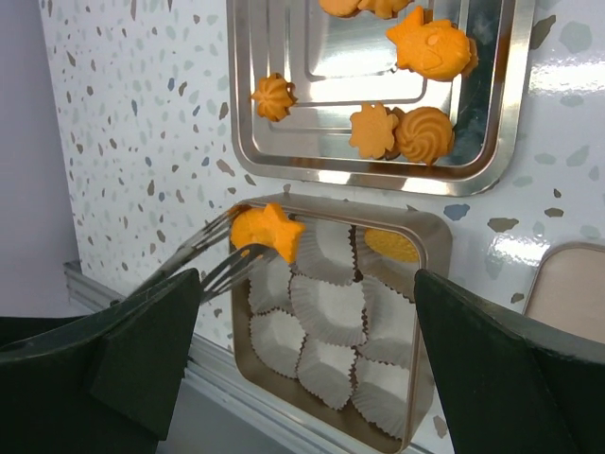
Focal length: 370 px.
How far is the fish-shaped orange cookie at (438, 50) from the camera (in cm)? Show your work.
True span ≈ 6.4 cm
Edge pixels: (391, 28), (473, 67)
Span in pixels = √((473 - 391)² + (67 - 28)²) = 91 px
Depth = focal length · true span / span in pixels = 370 · 6.4 / 91 = 26.0 cm
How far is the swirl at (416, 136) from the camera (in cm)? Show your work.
True span ≈ 4.0 cm
Edge pixels: (395, 136), (453, 136)
Span in pixels = 453 - 395 = 58 px
Depth = focal length · true span / span in pixels = 370 · 4.0 / 58 = 25.5 cm
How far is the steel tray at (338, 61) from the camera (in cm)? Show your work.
True span ≈ 12.6 cm
Edge pixels: (380, 19), (380, 187)
Span in pixels = 187 - 19 = 168 px
Depth = focal length · true span / span in pixels = 370 · 12.6 / 168 = 27.8 cm
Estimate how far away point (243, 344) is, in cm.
38.5
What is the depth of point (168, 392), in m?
0.116
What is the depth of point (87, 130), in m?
0.585
